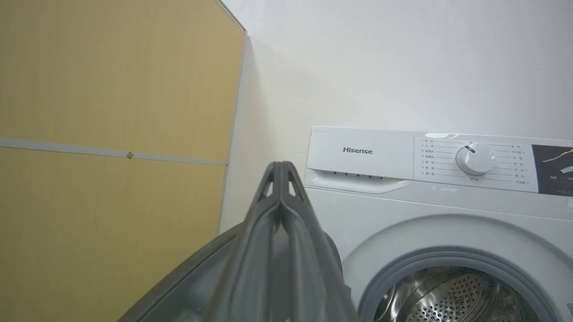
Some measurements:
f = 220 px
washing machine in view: Yes.
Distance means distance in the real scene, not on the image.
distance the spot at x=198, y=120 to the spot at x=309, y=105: 46 cm.
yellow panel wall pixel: x=112, y=134
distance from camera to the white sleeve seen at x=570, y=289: No white sleeve in view.
